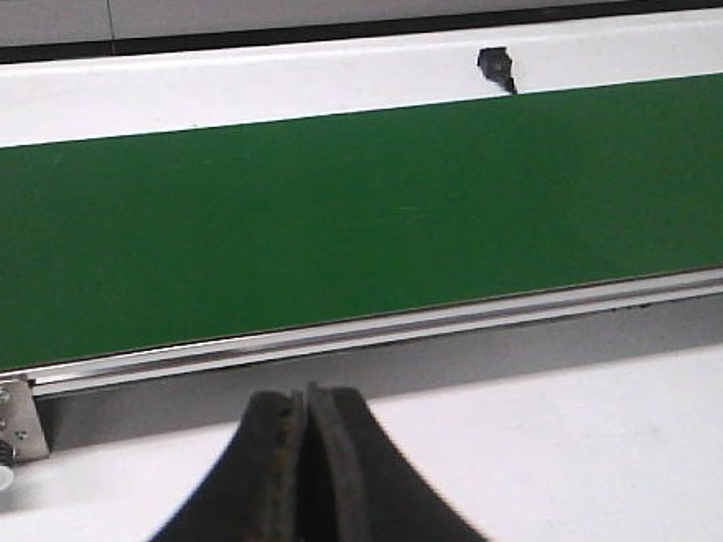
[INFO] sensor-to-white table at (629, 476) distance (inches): 16.3
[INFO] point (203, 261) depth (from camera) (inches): 15.3
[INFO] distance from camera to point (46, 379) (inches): 13.6
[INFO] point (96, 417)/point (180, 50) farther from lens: point (180, 50)
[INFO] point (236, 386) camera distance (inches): 16.7
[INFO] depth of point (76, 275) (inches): 14.8
